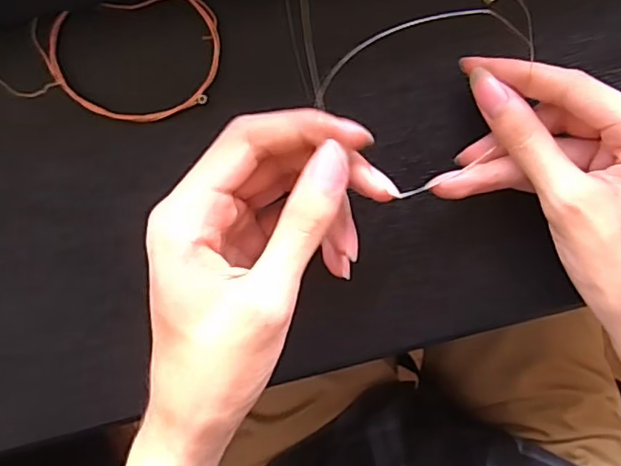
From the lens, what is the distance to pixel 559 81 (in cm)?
22.1

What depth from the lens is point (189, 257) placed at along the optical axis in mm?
217

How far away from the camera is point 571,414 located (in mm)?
449

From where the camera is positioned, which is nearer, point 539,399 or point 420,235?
point 420,235

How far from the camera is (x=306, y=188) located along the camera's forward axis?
0.221 meters

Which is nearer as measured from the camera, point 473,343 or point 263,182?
point 263,182

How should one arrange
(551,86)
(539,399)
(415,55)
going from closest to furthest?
(551,86), (415,55), (539,399)

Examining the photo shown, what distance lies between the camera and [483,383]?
0.460 metres

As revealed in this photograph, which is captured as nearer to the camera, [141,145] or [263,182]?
[263,182]

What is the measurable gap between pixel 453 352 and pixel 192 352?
0.329 meters

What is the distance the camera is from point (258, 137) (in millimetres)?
224

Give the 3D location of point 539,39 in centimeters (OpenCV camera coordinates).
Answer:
(11.0, -9.3, 25.6)

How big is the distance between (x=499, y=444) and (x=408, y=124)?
278 millimetres

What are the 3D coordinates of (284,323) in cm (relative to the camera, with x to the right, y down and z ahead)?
(-0.8, 3.1, 21.8)

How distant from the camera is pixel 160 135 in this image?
0.278 m

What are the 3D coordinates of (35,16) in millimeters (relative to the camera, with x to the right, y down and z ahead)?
(-119, -97, 266)

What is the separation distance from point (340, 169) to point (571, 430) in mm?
346

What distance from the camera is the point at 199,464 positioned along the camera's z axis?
238mm

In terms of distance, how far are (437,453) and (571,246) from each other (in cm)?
26.1

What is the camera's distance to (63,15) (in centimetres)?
27.0

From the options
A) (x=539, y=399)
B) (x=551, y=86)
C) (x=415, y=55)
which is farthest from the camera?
(x=539, y=399)

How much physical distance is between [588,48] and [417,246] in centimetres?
12.6

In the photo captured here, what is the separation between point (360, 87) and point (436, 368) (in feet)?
1.069
